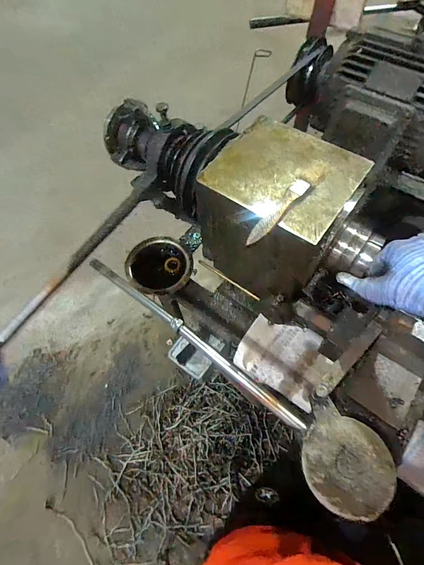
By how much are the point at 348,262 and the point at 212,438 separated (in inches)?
35.82

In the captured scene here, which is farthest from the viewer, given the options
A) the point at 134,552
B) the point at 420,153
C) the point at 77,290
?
the point at 77,290

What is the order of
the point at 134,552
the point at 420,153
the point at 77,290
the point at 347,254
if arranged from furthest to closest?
the point at 77,290 → the point at 134,552 → the point at 420,153 → the point at 347,254

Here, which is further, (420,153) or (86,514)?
(86,514)

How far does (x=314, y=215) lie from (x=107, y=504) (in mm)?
1243

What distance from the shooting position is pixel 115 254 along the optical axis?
0.707m

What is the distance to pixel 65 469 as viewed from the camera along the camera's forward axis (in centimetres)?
115.0

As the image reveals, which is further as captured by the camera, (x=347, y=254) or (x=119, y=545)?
(x=119, y=545)

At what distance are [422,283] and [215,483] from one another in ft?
3.444

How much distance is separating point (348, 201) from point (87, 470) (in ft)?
4.247

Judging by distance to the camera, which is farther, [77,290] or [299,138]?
[77,290]

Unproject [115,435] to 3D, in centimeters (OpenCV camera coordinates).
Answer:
(-38.3, 60.7, 120.1)

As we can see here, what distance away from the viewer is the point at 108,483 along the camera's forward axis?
111.1cm

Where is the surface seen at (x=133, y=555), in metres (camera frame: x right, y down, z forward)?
(-0.262, 0.908, 1.005)

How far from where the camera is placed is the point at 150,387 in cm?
125.7

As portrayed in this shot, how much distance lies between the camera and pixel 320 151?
1.304ft

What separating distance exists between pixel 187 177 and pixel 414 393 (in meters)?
0.419

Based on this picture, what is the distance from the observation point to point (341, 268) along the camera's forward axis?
393 mm

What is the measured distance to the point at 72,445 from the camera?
1187 millimetres

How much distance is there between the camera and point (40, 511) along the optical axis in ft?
3.611

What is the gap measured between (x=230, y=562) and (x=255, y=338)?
1.081 ft

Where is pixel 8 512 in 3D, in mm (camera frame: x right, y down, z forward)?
(-722, 815, 1073)

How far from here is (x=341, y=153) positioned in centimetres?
39.5
